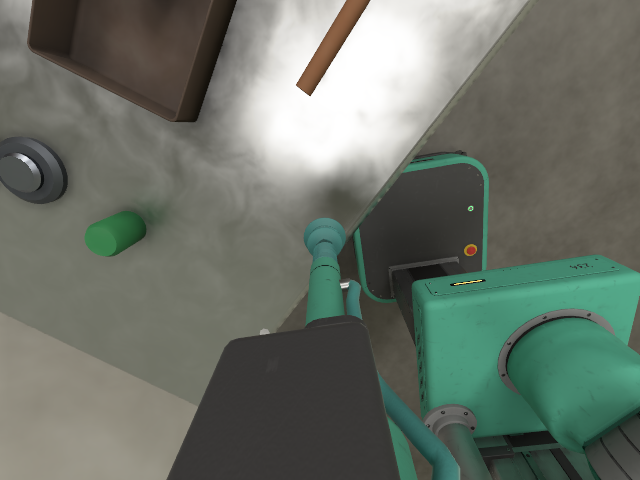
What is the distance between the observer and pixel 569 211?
4.391 ft

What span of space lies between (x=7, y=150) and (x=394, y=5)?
20.31 inches

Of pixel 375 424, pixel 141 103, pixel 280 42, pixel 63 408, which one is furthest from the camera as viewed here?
pixel 63 408

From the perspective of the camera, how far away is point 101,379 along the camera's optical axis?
1.352m

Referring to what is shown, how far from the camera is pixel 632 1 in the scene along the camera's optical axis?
1.060m

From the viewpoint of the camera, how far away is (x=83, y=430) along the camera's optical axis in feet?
3.847

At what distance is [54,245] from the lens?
45.0 cm

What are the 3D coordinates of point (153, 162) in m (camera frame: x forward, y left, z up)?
(0.404, 0.227, 0.105)

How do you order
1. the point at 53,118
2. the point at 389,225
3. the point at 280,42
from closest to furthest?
the point at 280,42 < the point at 53,118 < the point at 389,225

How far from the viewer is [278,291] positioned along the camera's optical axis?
0.474 m

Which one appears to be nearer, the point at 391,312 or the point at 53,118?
the point at 53,118

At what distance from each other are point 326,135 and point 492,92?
1.121m

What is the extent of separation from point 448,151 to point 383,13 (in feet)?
3.380

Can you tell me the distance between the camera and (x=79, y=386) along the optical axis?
1281mm

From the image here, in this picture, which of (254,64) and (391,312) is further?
(391,312)

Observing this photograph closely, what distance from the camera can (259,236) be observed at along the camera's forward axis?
0.441 metres

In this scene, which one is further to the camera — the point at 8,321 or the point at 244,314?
the point at 8,321

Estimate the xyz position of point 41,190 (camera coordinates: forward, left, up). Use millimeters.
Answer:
(404, 379, 67)

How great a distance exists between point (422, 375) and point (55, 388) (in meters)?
1.504

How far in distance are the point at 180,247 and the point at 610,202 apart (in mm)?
1749

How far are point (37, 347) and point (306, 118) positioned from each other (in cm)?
165.4

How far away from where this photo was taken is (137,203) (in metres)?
0.425

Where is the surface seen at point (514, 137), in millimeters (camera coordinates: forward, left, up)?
(1228, -805, 424)
